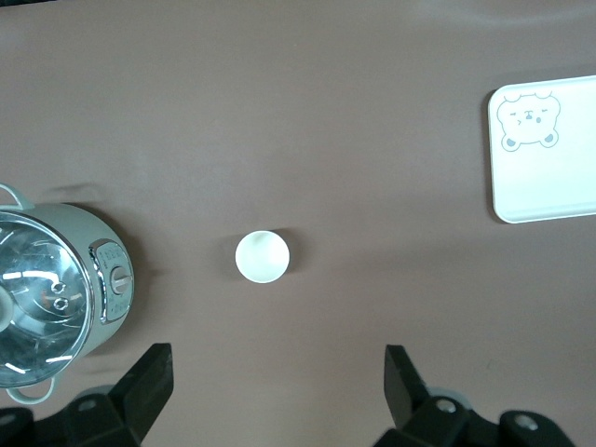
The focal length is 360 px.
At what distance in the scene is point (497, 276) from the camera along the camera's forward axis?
0.61m

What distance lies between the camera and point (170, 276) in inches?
23.92

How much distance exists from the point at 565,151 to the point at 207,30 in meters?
0.61

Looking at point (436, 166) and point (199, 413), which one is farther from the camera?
point (199, 413)

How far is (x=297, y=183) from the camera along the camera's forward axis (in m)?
0.59

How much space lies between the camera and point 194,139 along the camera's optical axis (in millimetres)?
585

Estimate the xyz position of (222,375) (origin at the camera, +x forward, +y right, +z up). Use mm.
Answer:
(625, -137, -258)

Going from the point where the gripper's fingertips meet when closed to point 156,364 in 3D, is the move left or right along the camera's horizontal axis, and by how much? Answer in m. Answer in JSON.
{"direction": "left", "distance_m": 0.044}

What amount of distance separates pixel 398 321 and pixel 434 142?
1.005 feet

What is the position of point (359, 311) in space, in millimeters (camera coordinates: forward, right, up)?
(614, 100, -143)

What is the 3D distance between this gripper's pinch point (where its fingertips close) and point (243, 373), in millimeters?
507

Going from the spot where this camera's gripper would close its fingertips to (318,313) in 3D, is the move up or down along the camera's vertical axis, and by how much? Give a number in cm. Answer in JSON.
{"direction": "down", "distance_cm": 8.4}

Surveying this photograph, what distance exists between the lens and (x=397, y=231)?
60.1cm

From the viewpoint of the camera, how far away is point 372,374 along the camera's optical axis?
0.62 metres

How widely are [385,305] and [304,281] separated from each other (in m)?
0.14

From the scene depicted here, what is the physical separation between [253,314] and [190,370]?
0.493ft

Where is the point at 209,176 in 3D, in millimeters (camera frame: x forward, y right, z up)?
(591, -149, 84)

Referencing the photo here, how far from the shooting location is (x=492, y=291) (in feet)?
2.00

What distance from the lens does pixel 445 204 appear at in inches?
23.47

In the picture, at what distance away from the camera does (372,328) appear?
617 mm

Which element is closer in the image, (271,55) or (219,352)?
(271,55)

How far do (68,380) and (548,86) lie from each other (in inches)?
37.21

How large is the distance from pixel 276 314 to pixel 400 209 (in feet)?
0.90

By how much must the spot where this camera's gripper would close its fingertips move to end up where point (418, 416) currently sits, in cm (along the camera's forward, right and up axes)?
(-6.2, 4.4, 0.8)
